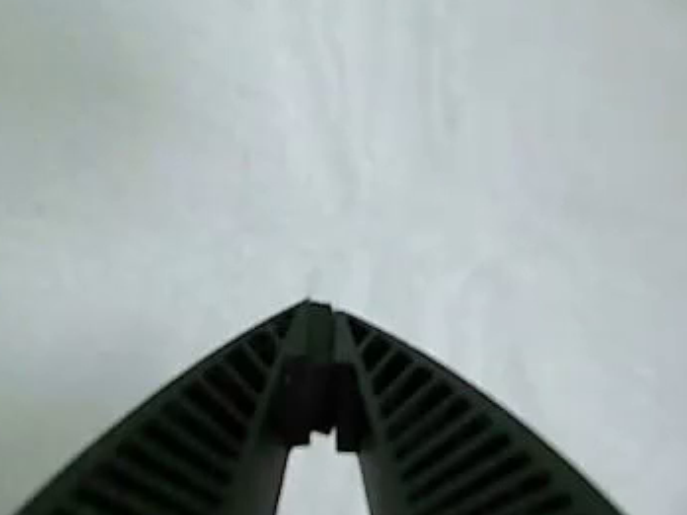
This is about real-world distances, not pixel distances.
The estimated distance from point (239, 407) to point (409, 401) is 2.1 cm.
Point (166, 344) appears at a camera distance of 20.0 cm.
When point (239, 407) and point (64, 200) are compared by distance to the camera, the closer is point (239, 407).
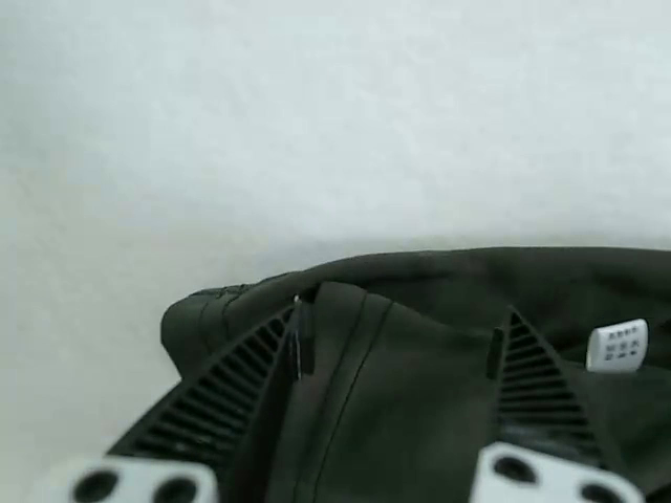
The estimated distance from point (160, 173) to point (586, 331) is 13.9 cm.
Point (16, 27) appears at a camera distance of 13.8 cm.
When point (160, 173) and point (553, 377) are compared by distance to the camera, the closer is point (553, 377).
